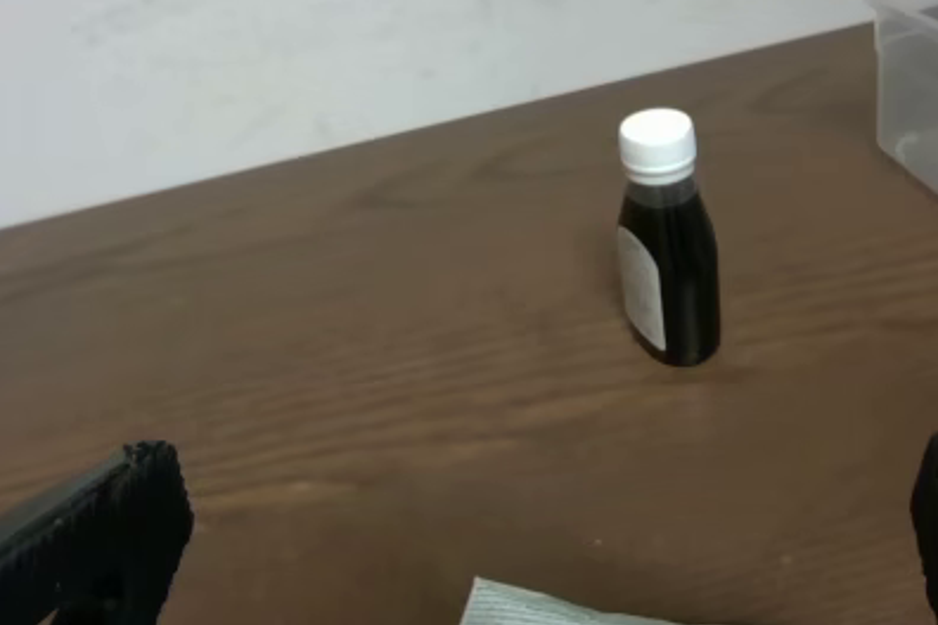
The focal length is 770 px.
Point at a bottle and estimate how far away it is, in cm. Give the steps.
Pixel: (664, 237)
Edges: (618, 240), (713, 235)
Apparent size = sqrt((713 - 618)^2 + (240 - 235)^2) = 95 px
Actual size: about 3.9 cm
Depth = focal length * actual size / apparent size = 770 * 3.9 / 95 = 31.6 cm
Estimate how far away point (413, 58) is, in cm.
59.0
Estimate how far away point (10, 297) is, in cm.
50.3
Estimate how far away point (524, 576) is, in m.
0.271
